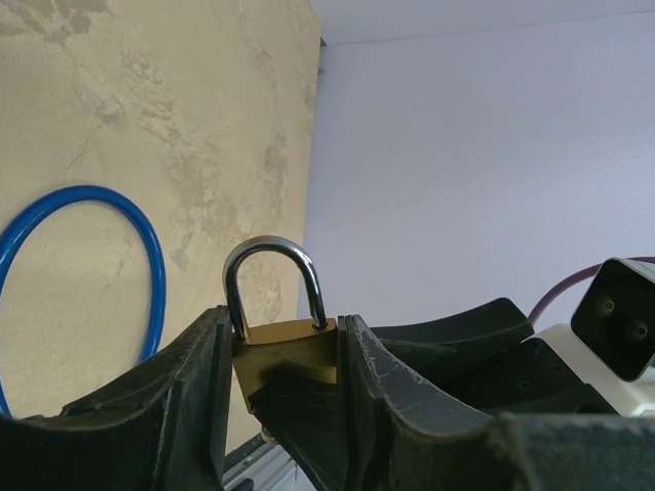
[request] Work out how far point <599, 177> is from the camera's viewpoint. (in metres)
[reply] 0.702 m.
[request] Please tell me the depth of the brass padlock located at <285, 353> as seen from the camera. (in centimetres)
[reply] 14.2 cm.
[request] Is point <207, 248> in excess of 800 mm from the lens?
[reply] Nope.
